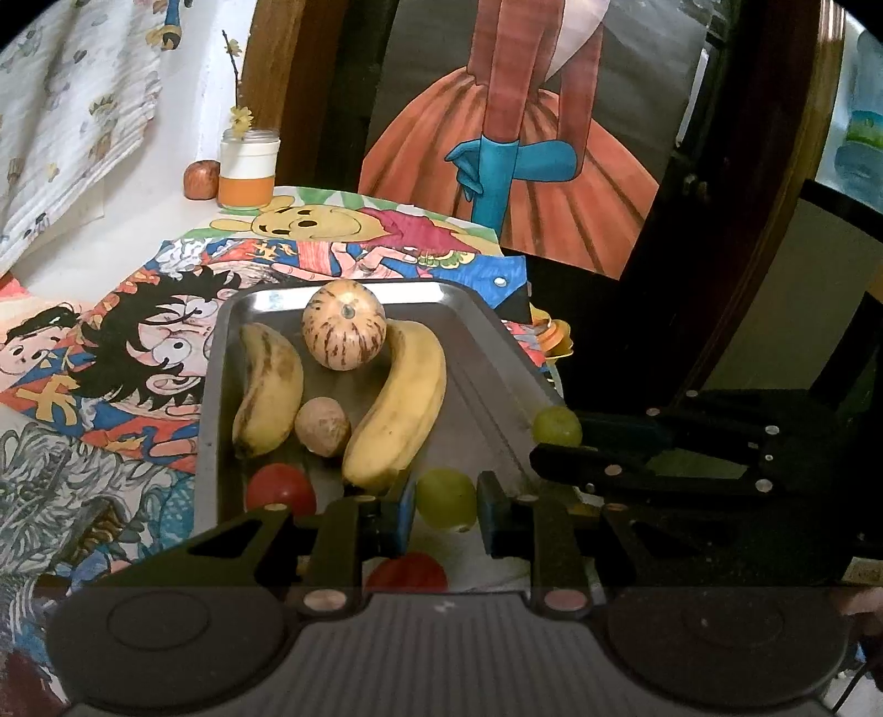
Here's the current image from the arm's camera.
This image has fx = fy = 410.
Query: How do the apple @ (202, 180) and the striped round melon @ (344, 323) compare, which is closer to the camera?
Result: The closer one is the striped round melon.
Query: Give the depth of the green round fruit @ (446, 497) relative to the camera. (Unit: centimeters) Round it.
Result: Approximately 15cm.
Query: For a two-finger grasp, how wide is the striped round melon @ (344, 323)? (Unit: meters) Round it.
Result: Around 0.05m across.
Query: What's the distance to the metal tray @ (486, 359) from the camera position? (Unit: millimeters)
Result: I'd estimate 287mm.
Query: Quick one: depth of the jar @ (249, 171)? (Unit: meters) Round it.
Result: Approximately 0.42m.
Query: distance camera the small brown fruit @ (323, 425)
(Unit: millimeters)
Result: Estimated at 186mm.
